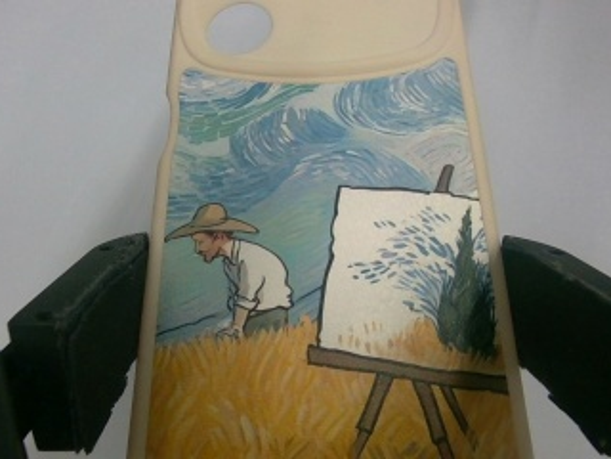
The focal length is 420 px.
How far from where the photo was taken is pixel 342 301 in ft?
0.26

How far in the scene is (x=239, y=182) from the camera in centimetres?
8.5

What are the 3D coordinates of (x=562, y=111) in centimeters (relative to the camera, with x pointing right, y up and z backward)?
(15.4, 7.1, -25.5)

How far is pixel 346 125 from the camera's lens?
9.1cm

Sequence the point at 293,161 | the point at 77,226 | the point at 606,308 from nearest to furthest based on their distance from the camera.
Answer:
the point at 606,308 < the point at 293,161 < the point at 77,226

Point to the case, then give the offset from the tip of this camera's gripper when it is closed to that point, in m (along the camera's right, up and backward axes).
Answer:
(312,238), offset (-0.003, 0.006, 0.032)

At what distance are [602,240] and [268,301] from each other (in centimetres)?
22.1

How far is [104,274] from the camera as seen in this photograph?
0.227 feet

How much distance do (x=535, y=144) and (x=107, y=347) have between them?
0.831 ft

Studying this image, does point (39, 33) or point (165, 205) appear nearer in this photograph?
point (165, 205)

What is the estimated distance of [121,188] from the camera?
0.22 m

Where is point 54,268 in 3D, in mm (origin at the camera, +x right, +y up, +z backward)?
(-129, -20, -206)

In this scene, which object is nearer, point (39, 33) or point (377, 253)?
point (377, 253)

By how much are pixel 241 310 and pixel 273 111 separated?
0.04 metres

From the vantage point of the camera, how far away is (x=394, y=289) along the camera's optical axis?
0.261 feet

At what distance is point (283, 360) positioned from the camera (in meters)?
0.07

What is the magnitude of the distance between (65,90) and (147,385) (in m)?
0.24

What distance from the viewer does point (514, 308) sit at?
0.08m
